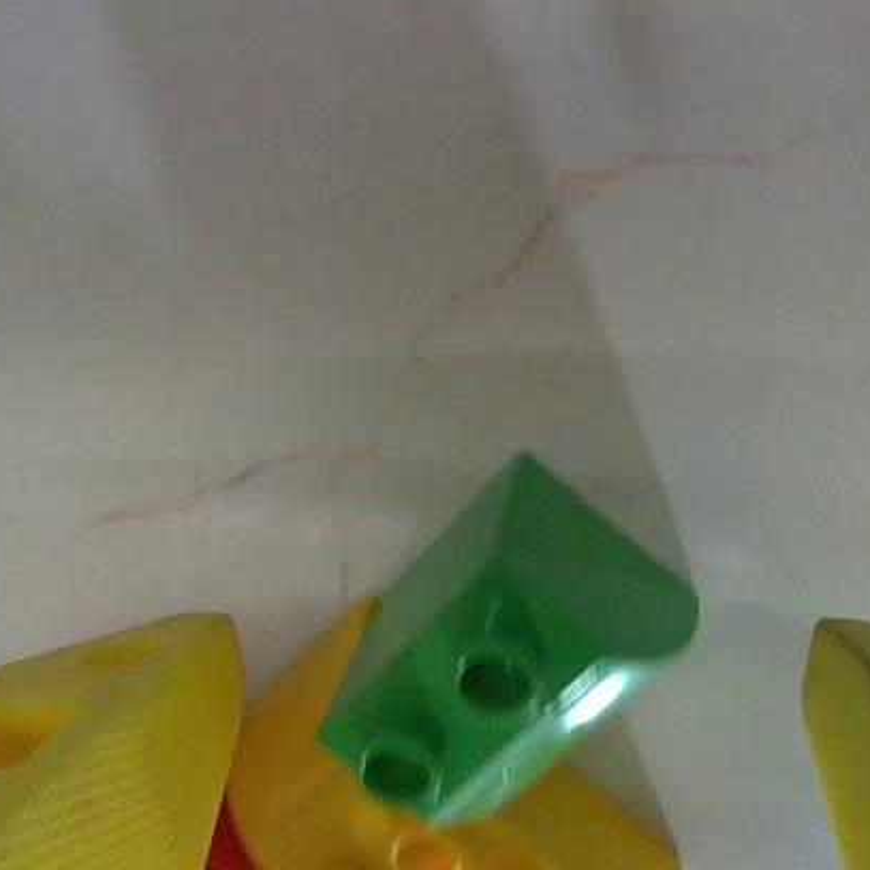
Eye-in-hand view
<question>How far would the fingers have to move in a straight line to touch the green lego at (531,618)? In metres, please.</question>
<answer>0.012 m.</answer>
